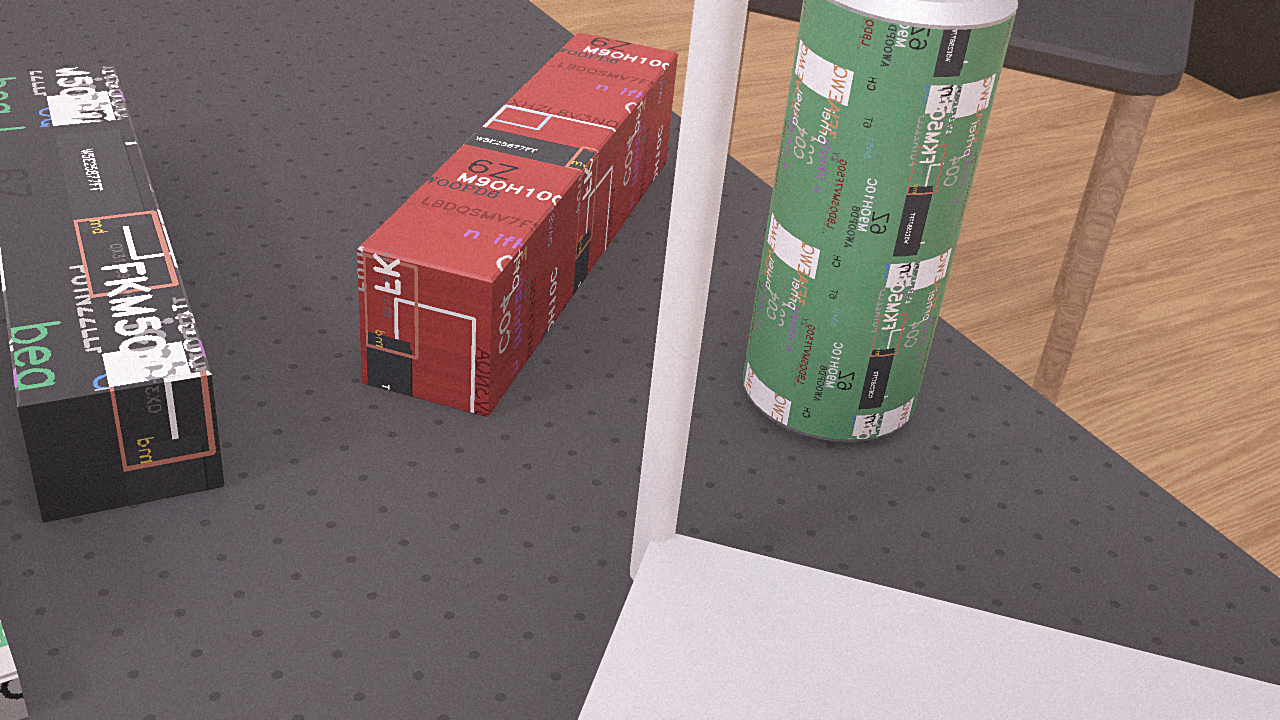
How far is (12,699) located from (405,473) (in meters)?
0.115

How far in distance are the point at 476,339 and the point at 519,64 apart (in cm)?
26.0

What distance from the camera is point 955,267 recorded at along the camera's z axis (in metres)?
1.784

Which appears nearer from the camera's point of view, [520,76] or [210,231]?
[210,231]

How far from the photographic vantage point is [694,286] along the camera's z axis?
29.1 cm

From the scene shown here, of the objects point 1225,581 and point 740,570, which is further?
point 1225,581

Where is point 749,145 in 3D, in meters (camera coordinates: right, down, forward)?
(0.165, -0.322, 2.033)

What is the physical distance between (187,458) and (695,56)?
0.175 metres

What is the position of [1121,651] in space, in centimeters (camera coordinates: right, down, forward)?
(11.3, 6.8, 31.6)

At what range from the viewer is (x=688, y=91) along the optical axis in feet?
0.879

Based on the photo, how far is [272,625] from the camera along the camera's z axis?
320mm

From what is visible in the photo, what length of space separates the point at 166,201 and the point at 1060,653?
1.101 ft

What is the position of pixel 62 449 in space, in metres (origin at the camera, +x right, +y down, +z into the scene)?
(-0.141, 0.022, 0.331)

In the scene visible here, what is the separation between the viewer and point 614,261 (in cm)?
47.1

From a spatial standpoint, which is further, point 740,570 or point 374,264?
point 374,264

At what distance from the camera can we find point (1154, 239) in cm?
189.9

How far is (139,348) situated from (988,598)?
22.6 centimetres

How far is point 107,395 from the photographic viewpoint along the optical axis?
1.076 feet

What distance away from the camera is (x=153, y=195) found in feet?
1.331

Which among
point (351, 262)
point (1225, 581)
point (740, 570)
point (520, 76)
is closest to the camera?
point (740, 570)

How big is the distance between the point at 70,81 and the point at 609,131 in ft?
0.613

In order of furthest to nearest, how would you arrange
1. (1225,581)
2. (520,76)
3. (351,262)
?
1. (520,76)
2. (351,262)
3. (1225,581)

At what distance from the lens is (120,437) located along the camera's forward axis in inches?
13.23
